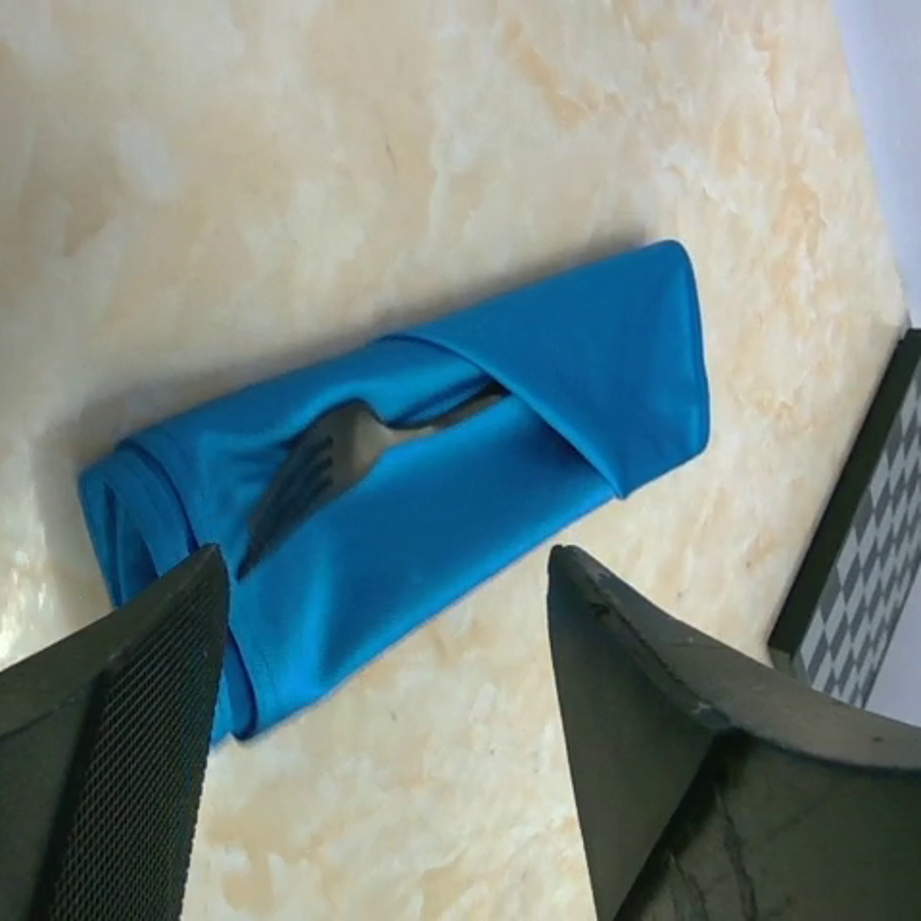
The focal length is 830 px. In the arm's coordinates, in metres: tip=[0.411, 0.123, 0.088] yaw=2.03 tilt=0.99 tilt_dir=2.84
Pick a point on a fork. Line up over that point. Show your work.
Fork: pixel (338, 449)
Spot straight below the gripper: (217, 510)
Gap right in the image ≈ 0.037 m
Gap up in the image ≈ 0.009 m
Image right, in the arm's axes = (cos(yaw), sin(yaw)) = (cos(2.03), sin(2.03)) = (-0.443, 0.896)
Image up, in the arm's axes = (-sin(yaw), cos(yaw)) = (-0.896, -0.443)
Move = gap right × image right + gap up × image up = 0.037 × (-0.443, 0.896) + 0.009 × (-0.896, -0.443) = (-0.024, 0.029) m
Goal = tip + move = (0.411, 0.123) + (-0.024, 0.029) = (0.387, 0.152) m
Length of the move = √((-0.024)² + 0.029²) = 0.038 m
Lined up to begin with (within 0.02 m)? 0.038 ≥ 0.02, so no
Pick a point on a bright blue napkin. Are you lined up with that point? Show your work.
Bright blue napkin: pixel (588, 340)
Spot straight below the gripper: (217, 510)
Gap right in the image ≈ 0.149 m
Gap up in the image ≈ 0.030 m
Image right, in the arm's axes = (cos(yaw), sin(yaw)) = (cos(2.03), sin(2.03)) = (-0.443, 0.896)
Image up, in the arm's axes = (-sin(yaw), cos(yaw)) = (-0.896, -0.443)
Move = gap right × image right + gap up × image up = 0.149 × (-0.443, 0.896) + 0.030 × (-0.896, -0.443) = (-0.093, 0.120) m
Goal = tip + move = (0.411, 0.123) + (-0.093, 0.120) = (0.318, 0.243) m
Length of the move = √((-0.093)² + 0.120²) = 0.152 m
Lined up (within 0.02 m)? 0.152 ≥ 0.02, so no
